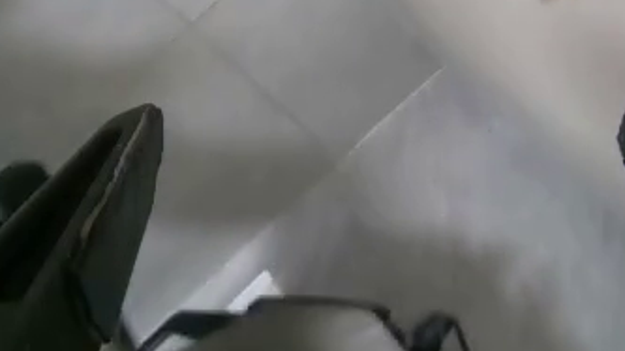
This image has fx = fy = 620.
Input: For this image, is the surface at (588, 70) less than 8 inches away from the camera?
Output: No.
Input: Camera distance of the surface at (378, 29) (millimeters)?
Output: Approx. 828 millimeters.
